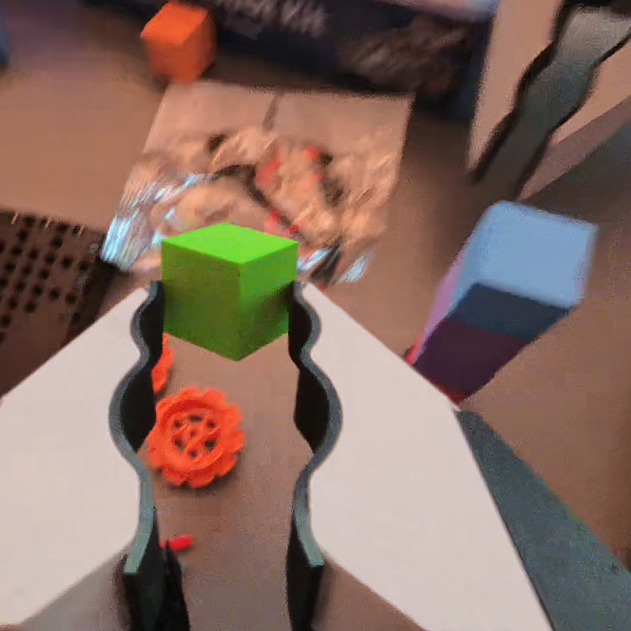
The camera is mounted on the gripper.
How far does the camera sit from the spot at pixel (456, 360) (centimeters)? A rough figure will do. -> 21 centimeters
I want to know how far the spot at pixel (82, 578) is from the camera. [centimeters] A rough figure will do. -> 6 centimeters
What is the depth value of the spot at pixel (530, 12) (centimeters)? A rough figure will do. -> 23 centimeters
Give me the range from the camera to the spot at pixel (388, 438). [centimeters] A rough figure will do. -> 9 centimeters
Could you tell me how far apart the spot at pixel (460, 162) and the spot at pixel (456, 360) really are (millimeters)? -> 139 millimeters
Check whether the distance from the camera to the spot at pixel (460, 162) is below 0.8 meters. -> Yes
